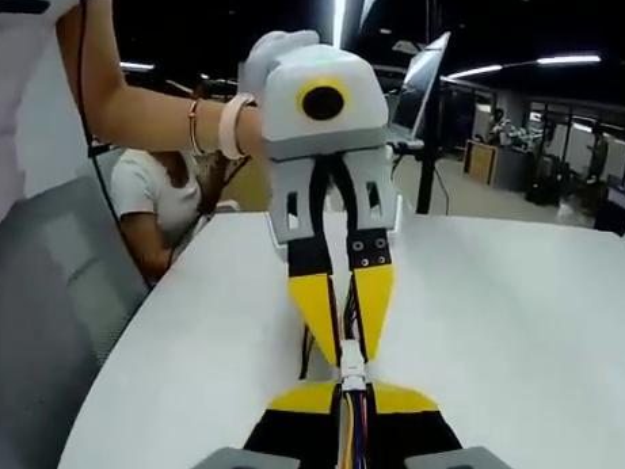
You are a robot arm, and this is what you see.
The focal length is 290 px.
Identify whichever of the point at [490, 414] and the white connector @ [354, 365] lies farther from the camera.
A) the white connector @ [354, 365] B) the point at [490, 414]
B)
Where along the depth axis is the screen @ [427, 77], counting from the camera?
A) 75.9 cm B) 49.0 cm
B)
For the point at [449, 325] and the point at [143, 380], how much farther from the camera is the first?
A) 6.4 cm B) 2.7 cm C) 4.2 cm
A)
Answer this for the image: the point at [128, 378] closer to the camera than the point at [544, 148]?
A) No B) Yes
B)
